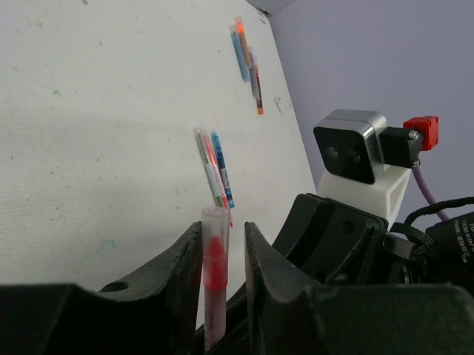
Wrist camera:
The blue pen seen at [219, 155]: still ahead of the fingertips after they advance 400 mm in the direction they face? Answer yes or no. No.
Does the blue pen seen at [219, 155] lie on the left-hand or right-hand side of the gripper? left
